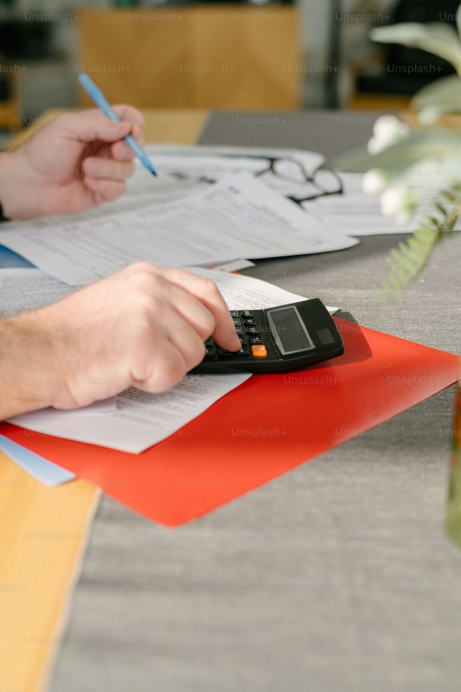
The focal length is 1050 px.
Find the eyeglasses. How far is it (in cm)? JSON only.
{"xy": [279, 176], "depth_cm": 107.9}
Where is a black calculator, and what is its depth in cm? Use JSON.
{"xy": [276, 340], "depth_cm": 72.0}
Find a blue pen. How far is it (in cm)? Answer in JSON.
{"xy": [114, 117], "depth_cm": 98.4}
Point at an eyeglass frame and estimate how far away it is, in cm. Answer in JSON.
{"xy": [271, 170], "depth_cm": 109.1}
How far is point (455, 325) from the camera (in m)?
0.77
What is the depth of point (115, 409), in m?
0.68
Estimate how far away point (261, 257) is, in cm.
87.1
